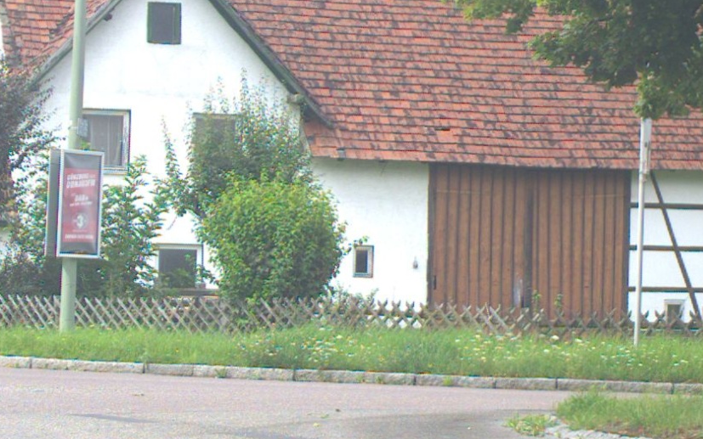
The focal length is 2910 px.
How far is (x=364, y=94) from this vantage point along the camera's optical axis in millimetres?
58713

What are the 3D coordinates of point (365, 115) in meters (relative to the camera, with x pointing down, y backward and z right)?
(-2.05, -58.06, 0.27)

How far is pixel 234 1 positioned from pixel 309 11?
3.20m

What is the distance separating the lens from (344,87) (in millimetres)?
58585

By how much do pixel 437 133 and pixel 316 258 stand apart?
2057cm

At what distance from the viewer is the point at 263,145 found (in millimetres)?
46189

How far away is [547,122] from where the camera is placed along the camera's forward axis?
5933 centimetres

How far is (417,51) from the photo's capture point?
5997cm

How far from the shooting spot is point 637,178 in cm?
5984

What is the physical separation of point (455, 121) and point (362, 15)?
3.32m

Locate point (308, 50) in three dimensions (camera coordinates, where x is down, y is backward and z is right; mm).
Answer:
(-3284, -57166, -837)

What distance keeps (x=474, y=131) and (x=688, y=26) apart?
36832 mm

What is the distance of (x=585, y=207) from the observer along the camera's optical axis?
195 feet

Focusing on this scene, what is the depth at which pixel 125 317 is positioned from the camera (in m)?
39.3

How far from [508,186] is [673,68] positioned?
36.5 m

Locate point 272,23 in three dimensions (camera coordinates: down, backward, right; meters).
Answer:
(-3.80, -56.88, -1.54)

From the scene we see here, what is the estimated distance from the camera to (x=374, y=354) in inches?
1208

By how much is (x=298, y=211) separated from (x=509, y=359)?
27.2 ft
